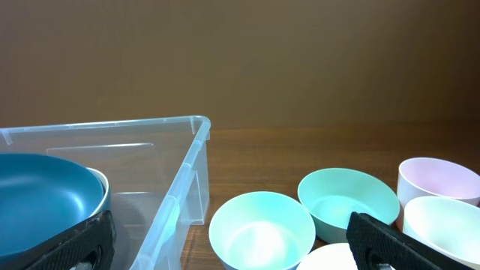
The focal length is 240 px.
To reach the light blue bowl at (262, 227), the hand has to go right.
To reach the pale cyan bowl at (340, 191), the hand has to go right.
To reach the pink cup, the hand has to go right.
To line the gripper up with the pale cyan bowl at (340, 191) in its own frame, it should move 6.0 in to the right and 6.3 in down.
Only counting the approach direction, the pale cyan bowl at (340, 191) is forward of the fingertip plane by 8.9 in.
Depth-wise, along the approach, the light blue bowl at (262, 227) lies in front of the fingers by 6.9 in.
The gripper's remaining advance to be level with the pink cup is 7.3 in.
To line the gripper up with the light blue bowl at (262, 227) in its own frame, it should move 1.3 in to the right and 7.1 in down.
